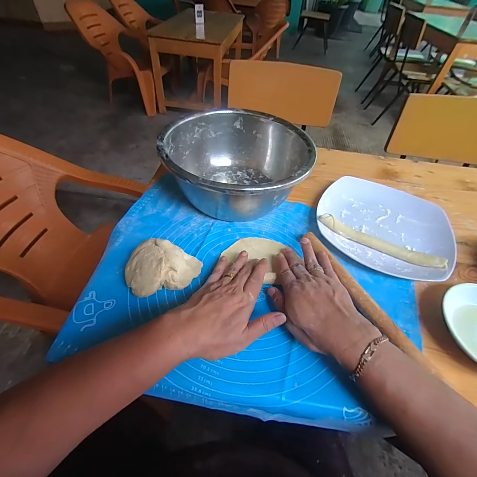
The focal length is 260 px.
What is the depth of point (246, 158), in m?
0.43
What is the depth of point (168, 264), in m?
0.35
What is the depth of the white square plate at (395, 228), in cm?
48.3
